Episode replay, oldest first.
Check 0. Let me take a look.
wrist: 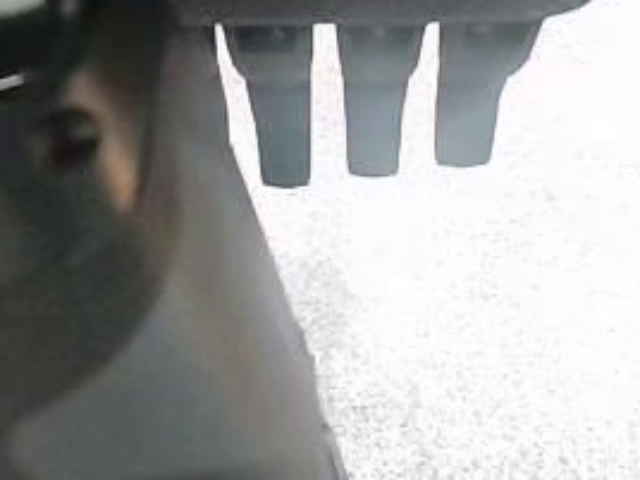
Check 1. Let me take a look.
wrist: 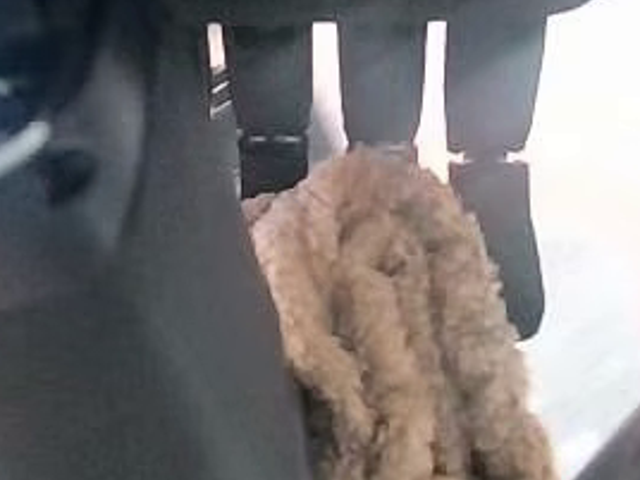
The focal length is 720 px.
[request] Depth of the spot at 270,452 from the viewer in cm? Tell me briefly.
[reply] Around 7.5 cm.
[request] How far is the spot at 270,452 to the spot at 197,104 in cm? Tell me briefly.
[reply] The distance is about 3.7 cm.
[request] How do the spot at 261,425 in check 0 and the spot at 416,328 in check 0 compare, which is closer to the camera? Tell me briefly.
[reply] It looks like the spot at 261,425 in check 0 is nearer.
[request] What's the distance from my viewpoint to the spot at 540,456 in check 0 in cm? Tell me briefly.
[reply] Looks like 53.6 cm.
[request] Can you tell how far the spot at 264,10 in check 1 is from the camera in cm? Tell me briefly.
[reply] The camera is 6.3 cm from the spot at 264,10 in check 1.
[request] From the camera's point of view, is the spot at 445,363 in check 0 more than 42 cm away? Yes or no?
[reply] Yes
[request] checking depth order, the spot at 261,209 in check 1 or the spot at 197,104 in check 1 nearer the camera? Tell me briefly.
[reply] Should be the spot at 197,104 in check 1.
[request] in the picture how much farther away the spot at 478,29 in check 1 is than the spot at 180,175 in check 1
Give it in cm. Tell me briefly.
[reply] My estimate is 3.7 cm.
